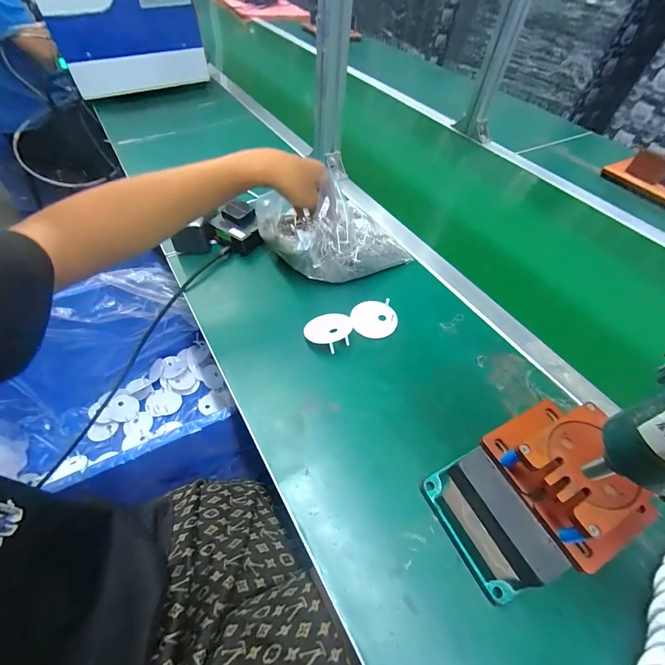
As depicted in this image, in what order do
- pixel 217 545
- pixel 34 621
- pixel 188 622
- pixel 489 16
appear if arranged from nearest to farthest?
pixel 34 621 → pixel 188 622 → pixel 217 545 → pixel 489 16

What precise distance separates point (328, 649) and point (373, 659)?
9.3 centimetres

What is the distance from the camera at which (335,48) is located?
1.732ft

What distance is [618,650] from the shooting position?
0.859 feet

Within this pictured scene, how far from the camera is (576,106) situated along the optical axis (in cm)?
178.8

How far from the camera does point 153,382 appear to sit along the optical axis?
2.814 feet

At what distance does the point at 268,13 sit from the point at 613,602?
6.956 feet

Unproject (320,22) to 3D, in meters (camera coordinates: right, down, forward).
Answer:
(-0.019, -0.483, 0.519)

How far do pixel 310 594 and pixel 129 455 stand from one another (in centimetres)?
31.2

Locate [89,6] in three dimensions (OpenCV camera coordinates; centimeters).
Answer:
(-50.4, -67.5, 68.9)

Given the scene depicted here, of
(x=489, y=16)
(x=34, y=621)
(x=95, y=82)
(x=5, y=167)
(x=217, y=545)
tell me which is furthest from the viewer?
(x=489, y=16)

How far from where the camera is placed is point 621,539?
0.253 m

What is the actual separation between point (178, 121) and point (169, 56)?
134 millimetres

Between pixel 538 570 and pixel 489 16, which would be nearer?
pixel 538 570

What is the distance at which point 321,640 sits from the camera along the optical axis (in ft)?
1.072

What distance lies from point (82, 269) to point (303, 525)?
1.140ft

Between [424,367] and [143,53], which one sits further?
[143,53]

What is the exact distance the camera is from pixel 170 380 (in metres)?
0.850

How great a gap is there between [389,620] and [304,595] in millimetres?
127

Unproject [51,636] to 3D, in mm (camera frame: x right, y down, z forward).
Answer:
(-237, 256, 280)

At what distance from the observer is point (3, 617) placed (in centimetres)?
27.2

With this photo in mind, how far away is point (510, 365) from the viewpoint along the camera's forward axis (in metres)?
0.426

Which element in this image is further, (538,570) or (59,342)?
(59,342)
